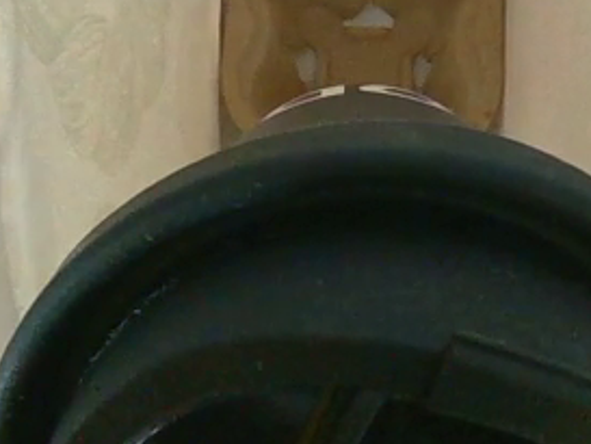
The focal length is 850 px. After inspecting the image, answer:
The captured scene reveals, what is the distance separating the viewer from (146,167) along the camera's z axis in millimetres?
253

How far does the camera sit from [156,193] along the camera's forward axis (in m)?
0.082

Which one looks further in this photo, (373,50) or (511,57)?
(373,50)

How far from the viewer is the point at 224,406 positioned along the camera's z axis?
2.96 inches

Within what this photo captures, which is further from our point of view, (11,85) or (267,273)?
(11,85)

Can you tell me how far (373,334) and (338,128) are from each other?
2.3cm

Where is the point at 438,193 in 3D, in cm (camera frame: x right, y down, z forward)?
(1.4, -0.3, 8.0)

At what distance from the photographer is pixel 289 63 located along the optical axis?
0.335 metres

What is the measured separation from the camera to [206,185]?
79 millimetres

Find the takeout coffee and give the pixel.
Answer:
(362, 419)

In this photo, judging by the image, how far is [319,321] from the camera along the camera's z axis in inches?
2.70

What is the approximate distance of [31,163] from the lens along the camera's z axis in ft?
0.582

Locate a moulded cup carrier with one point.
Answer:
[362, 31]

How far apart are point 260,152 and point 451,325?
0.081ft

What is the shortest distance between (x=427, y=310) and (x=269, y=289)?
1.4cm

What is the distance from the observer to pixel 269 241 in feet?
0.263

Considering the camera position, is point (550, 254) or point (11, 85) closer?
point (550, 254)

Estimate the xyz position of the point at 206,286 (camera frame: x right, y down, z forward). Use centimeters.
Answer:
(-0.8, 0.6, 7.7)
